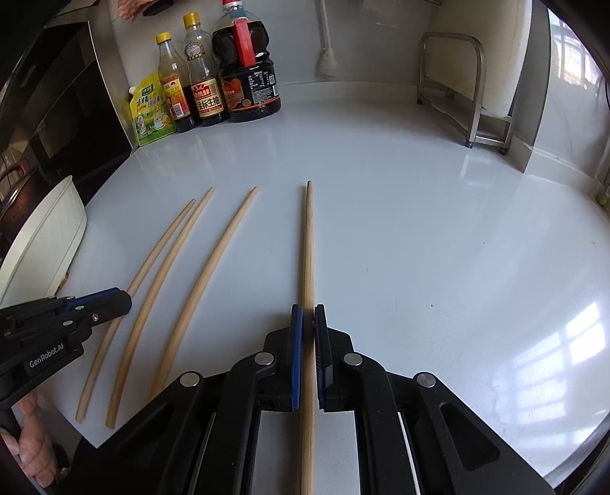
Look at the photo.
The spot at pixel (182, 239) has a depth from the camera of 7 inches.
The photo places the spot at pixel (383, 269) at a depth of 6 inches.
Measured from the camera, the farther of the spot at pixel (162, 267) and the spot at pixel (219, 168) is the spot at pixel (219, 168).
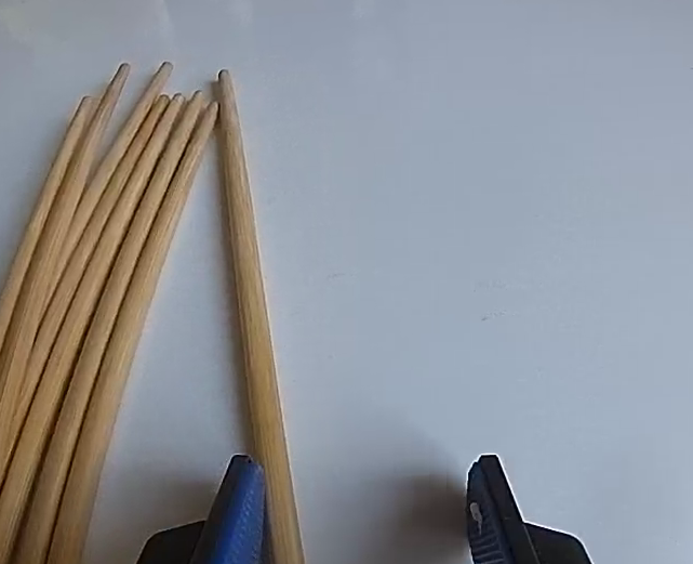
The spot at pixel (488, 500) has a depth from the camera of 4 inches.
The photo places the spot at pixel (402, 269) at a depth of 7 inches.
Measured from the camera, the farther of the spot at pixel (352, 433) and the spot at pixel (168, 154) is the spot at pixel (168, 154).
